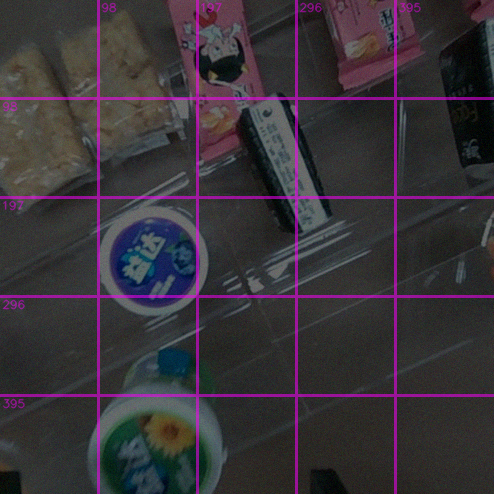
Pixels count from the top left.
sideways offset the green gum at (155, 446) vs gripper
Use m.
0.009 metres left
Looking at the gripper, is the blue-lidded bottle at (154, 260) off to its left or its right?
Left
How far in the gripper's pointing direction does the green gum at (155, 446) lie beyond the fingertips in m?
0.040 metres
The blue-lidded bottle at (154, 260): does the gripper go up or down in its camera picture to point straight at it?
Up
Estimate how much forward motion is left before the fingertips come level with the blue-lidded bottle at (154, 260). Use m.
0.099 metres
